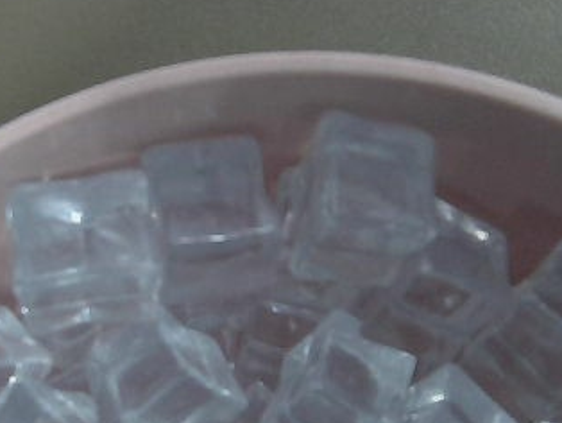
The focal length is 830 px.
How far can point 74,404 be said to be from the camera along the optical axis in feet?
0.52

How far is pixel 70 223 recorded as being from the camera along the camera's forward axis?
14.1 centimetres

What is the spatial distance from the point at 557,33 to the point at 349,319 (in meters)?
0.11

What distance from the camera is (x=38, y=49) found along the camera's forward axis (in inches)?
9.57

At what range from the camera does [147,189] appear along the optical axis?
0.14 meters

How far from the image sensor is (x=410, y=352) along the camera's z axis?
16.3 centimetres

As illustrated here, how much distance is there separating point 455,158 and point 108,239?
6.1 centimetres

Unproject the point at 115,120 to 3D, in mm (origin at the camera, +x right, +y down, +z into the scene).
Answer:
(-27, -15, 135)

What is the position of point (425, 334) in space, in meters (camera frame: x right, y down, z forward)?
(0.028, 0.024, 0.161)

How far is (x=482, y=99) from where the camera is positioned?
0.428ft

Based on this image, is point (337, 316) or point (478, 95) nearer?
point (478, 95)

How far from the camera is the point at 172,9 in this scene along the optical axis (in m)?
0.24

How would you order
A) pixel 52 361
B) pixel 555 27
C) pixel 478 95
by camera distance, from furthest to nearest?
pixel 555 27
pixel 52 361
pixel 478 95

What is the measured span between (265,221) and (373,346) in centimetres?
3.7

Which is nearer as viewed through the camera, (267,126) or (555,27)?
(267,126)

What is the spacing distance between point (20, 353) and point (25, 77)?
0.372ft

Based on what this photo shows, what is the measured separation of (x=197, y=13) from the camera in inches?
9.48

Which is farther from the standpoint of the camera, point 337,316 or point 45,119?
point 337,316

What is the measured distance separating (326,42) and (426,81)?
0.359 ft

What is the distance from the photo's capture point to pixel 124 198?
0.14 metres

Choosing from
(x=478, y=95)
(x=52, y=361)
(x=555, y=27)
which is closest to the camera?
(x=478, y=95)

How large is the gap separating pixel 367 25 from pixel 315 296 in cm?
10.4

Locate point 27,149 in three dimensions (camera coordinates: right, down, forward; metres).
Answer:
(-0.041, -0.010, 0.133)
